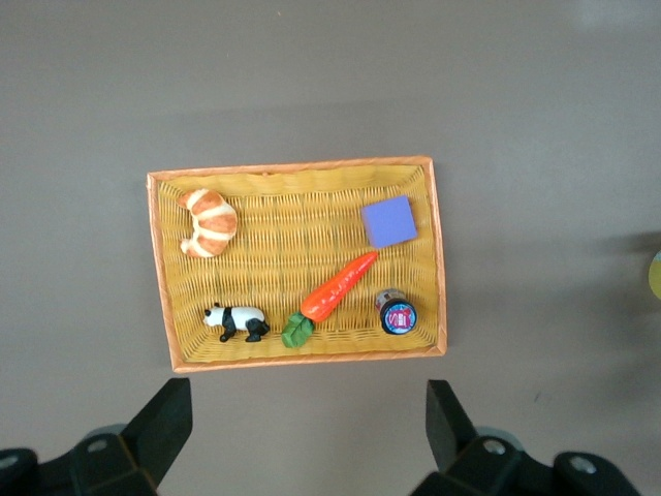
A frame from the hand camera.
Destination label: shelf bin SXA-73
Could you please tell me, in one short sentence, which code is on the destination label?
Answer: The code on the destination label is SXA-73.
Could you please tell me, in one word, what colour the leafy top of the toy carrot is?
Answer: Green
Camera distance of the tray at column 298, row 168? Measure in millimeters. Number only.
Answer: 552
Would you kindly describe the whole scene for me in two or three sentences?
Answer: A rectangular woven basket sits on a plain grey surface, holding a croissant, a blue-purple block, a toy carrot, a black-and-white panda figure and a small jar with a dark lid. Two black gripper fingers reach in from the bottom of the view, and part of a yellow object shows at the right edge.
In this picture, how far from the camera is the surface at column 184, row 421? Measure in millimeters. Number only.
Answer: 145
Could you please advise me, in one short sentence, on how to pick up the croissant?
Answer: Please grip it gently across its middle so that it isn't squashed.
